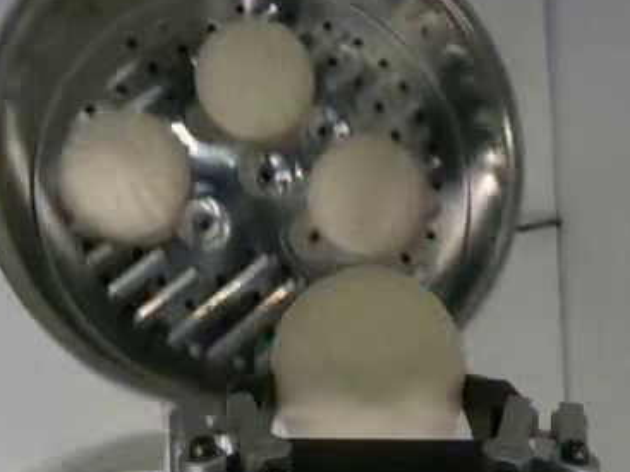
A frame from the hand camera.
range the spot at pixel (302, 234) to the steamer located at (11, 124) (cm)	17.7
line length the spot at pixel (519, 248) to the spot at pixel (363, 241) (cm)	26.2
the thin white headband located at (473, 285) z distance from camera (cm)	No thin white headband in view
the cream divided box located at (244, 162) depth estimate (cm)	Not found
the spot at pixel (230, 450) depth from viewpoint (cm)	13.0
